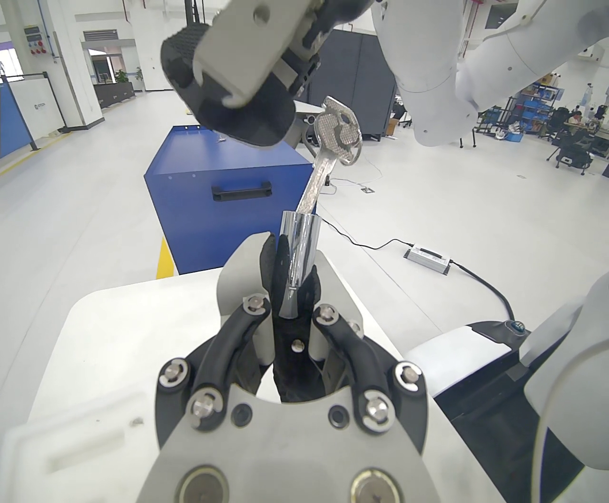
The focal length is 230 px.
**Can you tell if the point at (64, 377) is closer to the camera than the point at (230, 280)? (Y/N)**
N

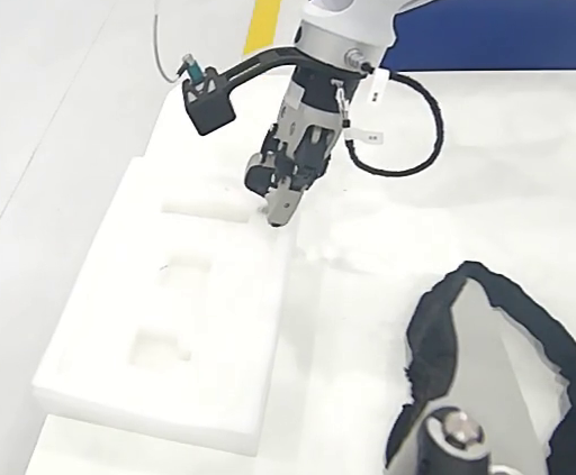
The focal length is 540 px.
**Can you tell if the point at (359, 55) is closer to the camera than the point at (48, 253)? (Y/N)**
Y

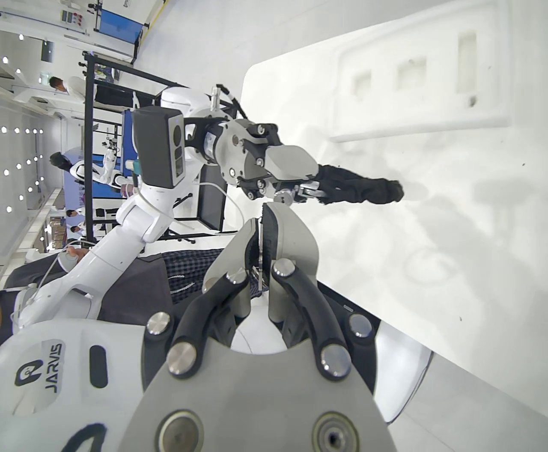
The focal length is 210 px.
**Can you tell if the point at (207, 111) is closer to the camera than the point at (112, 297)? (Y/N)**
Y

